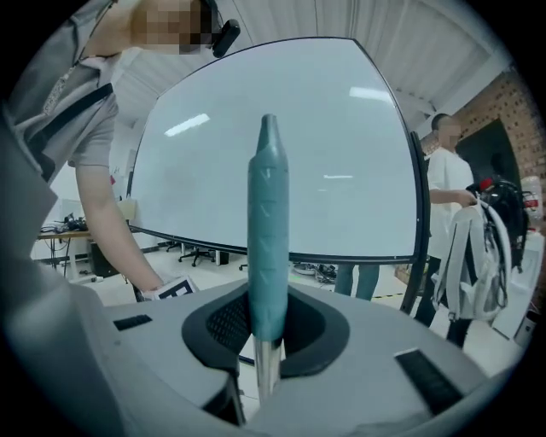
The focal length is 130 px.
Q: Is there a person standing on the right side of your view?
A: Yes, there is.
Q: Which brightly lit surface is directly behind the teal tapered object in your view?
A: The whiteboard.
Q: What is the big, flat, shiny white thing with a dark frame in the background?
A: It is a large whiteboard.
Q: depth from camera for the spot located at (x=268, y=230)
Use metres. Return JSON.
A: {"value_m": 0.068}
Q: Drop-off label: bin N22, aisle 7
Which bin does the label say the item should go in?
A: Bin N22.
